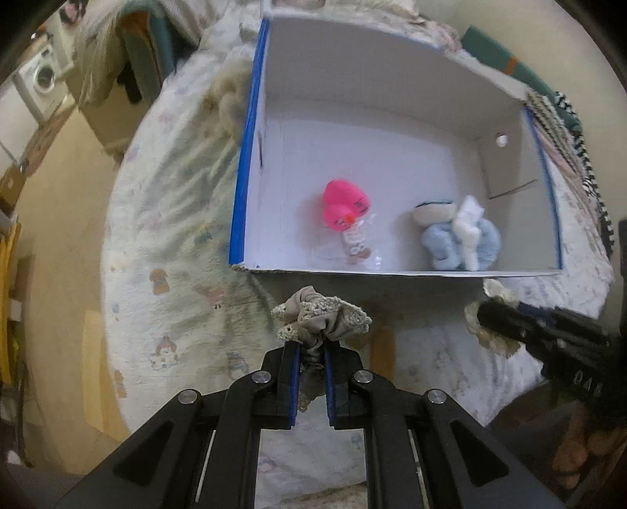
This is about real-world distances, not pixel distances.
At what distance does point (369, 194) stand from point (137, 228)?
0.864 ft

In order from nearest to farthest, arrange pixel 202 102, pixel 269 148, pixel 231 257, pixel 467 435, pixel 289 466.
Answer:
pixel 467 435
pixel 231 257
pixel 289 466
pixel 269 148
pixel 202 102

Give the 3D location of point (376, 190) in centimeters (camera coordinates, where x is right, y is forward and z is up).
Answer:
(7.3, 25.3, 8.4)

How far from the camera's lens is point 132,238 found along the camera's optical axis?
8.41 inches

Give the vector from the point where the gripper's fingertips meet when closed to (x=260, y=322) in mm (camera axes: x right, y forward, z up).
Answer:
(-45, 78, -15)

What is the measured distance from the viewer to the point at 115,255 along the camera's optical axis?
20.6cm

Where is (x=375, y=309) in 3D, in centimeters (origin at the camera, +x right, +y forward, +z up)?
(6.3, 22.8, -4.3)

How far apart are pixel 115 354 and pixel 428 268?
34.4cm

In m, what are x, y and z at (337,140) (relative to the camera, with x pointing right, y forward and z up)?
(0.031, 0.252, 0.146)

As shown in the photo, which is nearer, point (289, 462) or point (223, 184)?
point (289, 462)

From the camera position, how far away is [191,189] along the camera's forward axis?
24.0 centimetres

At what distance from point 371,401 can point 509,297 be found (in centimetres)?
12.7

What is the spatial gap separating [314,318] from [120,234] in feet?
0.863

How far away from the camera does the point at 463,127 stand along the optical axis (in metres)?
0.268

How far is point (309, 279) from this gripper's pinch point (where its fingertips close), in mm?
99

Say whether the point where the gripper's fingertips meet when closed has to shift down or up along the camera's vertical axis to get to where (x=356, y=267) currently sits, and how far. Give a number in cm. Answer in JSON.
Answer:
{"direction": "up", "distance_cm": 3.4}

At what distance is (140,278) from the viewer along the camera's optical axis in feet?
0.653

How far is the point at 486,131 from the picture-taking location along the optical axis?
25.9 centimetres

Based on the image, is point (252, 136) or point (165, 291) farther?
point (165, 291)

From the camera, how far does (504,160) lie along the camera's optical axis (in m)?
0.241

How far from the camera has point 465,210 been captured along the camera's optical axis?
0.220 meters

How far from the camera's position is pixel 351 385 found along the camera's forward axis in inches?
3.01

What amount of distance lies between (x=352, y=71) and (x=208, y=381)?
0.348 metres

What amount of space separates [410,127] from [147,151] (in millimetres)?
353

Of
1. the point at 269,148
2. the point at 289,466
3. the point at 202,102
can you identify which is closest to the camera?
the point at 289,466

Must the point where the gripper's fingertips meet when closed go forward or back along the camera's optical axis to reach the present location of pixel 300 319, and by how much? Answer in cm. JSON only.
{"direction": "back", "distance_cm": 3.6}
